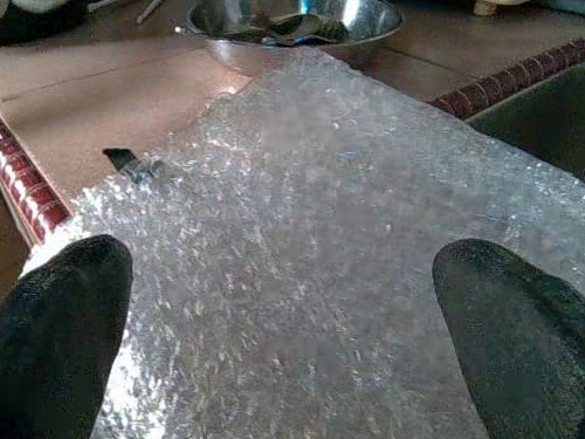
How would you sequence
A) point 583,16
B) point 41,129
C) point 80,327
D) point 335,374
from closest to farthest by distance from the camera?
point 80,327, point 335,374, point 41,129, point 583,16

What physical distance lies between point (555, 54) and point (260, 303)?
0.355 metres

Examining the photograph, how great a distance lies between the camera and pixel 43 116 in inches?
11.68

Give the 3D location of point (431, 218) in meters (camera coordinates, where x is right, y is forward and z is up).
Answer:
(0.047, 0.164, 0.000)

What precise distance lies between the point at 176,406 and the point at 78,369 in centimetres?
6.4

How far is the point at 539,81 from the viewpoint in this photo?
14.62 inches

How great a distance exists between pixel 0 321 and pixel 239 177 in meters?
0.137

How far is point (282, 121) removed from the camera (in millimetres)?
210

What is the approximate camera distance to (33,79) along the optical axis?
34.8cm

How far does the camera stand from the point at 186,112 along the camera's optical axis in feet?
0.988

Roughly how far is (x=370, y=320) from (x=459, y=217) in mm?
52

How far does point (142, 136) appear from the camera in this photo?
0.275 meters

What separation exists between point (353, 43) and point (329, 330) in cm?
23.4

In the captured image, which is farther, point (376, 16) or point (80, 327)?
point (376, 16)

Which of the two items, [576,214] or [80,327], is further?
[576,214]

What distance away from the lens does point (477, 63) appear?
366 mm

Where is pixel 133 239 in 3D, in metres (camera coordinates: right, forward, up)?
(-0.062, 0.177, -0.008)

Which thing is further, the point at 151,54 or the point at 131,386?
the point at 151,54

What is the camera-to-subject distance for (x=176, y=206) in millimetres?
188

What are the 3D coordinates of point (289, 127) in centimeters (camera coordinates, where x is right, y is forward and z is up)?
(-0.2, 20.6, 4.0)

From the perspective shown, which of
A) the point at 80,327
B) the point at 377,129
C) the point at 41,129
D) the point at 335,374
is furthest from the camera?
the point at 41,129

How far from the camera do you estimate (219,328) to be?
14.3 centimetres

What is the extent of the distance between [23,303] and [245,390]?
0.249ft
